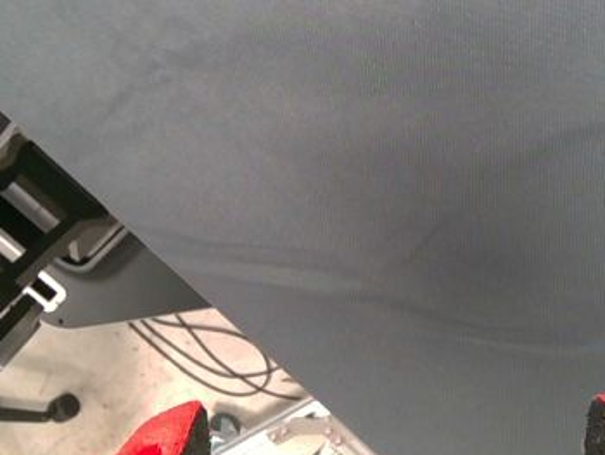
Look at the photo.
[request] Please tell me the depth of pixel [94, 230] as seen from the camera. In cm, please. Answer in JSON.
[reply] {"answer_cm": 93.8}
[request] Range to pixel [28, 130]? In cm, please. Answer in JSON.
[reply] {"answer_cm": 26.1}
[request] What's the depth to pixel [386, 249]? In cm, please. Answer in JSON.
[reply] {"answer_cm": 25.8}
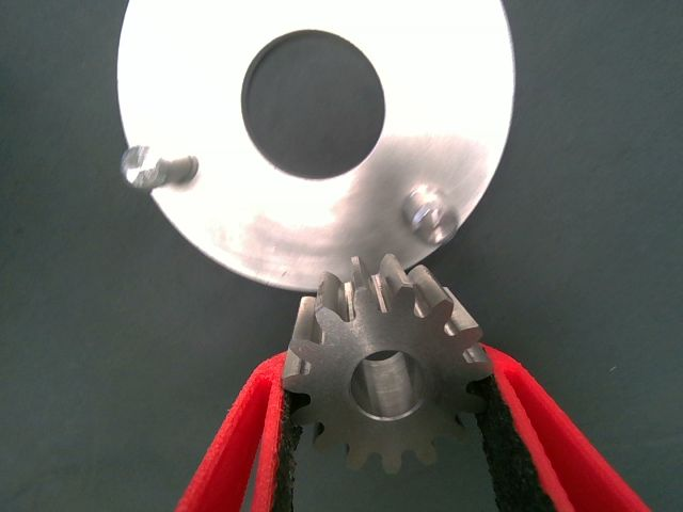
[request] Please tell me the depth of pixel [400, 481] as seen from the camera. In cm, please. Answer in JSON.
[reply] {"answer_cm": 20.1}
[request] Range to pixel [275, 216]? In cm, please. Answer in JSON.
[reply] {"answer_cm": 15.5}
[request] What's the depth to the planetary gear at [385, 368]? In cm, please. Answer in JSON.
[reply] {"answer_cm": 9.2}
